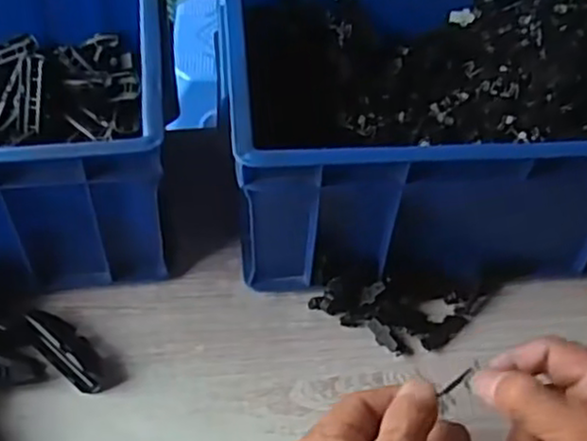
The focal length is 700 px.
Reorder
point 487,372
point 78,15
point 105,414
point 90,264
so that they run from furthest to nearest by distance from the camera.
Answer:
1. point 78,15
2. point 90,264
3. point 105,414
4. point 487,372

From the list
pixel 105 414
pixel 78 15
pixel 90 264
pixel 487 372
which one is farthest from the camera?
pixel 78 15

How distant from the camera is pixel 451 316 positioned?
47.4cm

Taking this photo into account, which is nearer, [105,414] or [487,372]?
[487,372]

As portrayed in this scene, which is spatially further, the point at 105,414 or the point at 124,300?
the point at 124,300

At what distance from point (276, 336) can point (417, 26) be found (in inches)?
11.99

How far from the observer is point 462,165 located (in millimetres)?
407

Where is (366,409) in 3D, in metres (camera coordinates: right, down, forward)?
(0.038, 0.100, 0.360)

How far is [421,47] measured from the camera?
60.4 cm

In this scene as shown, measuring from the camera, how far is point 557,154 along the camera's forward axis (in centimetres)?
40.3

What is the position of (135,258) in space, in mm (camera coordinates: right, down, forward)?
(-107, 27, 469)

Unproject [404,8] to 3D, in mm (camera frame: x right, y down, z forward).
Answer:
(92, -175, 603)

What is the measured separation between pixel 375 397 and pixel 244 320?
0.125m

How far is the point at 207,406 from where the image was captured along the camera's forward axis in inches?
16.60

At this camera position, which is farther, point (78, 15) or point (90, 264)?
point (78, 15)

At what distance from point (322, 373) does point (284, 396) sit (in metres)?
0.029

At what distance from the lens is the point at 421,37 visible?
0.610 metres

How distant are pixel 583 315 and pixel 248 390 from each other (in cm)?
23.9

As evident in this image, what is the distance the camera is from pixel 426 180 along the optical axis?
0.413 meters

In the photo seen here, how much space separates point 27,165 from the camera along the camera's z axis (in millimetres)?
393

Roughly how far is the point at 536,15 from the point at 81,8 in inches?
14.48

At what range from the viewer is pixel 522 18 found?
57.2 cm

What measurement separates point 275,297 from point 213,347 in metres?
0.059
